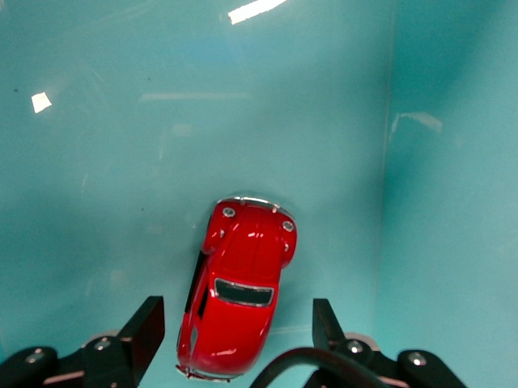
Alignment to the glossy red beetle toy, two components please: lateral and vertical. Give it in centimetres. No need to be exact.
1 cm to the right and 4 cm up

